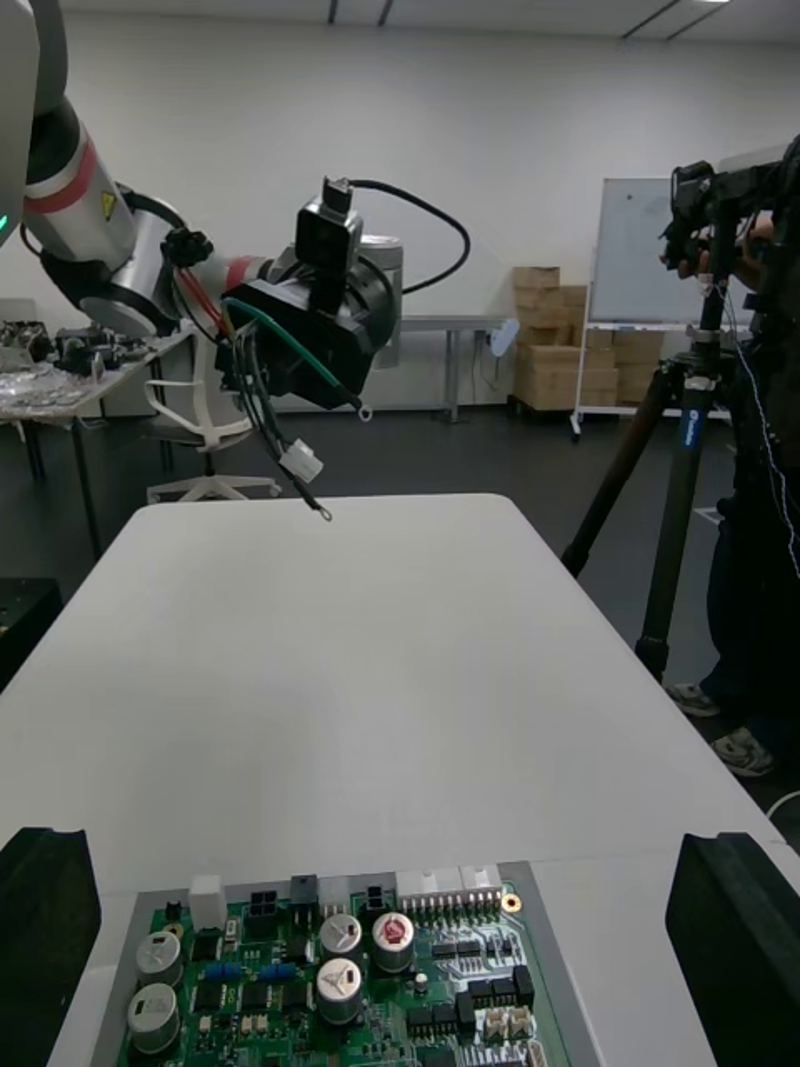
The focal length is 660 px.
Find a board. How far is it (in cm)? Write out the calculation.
Location: (629, 275)
Endpoints: (644, 179), (644, 324)
Size in pixels = 324 - 179 = 145 px
Actual size: about 94.0 cm
Depth = focal length * actual size / size in pixels = 660 * 94.0 / 145 = 427.9 cm
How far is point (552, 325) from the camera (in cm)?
488.8
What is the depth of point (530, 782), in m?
0.572
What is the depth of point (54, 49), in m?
0.428
